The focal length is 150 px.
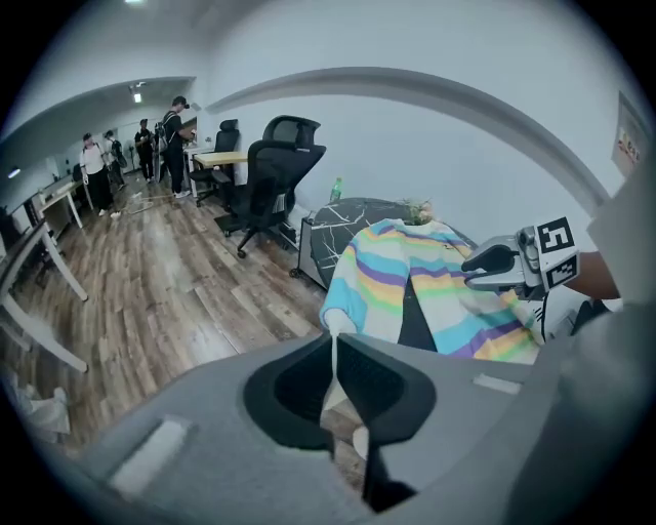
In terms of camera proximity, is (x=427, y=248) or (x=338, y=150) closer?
(x=427, y=248)

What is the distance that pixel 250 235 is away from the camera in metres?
1.28

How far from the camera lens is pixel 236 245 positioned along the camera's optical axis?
1328mm

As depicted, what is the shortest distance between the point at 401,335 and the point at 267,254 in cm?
131.3

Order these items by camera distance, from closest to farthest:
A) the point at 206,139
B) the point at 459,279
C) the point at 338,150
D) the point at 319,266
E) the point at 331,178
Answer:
the point at 319,266
the point at 459,279
the point at 338,150
the point at 331,178
the point at 206,139

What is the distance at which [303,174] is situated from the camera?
1.02m

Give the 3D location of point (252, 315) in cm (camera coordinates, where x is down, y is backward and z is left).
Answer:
(36.2, -87.4, 48.8)

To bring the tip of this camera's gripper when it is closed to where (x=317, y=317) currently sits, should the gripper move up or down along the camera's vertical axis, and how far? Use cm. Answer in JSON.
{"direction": "down", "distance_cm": 33.6}

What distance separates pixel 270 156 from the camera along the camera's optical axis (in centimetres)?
68.0

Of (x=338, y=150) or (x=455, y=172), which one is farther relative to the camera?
(x=338, y=150)

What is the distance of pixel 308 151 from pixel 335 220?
632 mm

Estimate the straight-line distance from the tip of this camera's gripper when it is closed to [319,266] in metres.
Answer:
0.17

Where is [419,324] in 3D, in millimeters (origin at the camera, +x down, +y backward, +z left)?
(107, -216, -141)

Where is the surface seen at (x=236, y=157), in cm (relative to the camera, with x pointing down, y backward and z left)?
(-85.0, -106.1, 80.4)

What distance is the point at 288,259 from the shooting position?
1325mm

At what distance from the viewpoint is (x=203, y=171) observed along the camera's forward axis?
1.51m

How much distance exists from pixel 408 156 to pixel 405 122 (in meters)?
0.23

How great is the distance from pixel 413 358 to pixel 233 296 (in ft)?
3.75

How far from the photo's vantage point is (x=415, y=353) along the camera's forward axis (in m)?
0.07

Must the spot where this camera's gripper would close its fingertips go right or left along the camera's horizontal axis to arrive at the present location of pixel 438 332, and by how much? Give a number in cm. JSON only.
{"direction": "right", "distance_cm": 16.2}

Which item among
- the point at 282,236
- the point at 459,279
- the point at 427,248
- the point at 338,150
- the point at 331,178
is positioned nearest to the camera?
the point at 459,279

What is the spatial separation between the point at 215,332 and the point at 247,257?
673 millimetres

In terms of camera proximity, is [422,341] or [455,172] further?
[455,172]

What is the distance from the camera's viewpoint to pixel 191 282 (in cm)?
91.9

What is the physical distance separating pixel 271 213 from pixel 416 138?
1120mm

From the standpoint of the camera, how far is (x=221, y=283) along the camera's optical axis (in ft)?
3.25

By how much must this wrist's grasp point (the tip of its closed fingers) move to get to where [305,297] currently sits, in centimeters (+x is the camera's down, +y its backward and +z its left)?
(23.1, -95.1, 18.4)
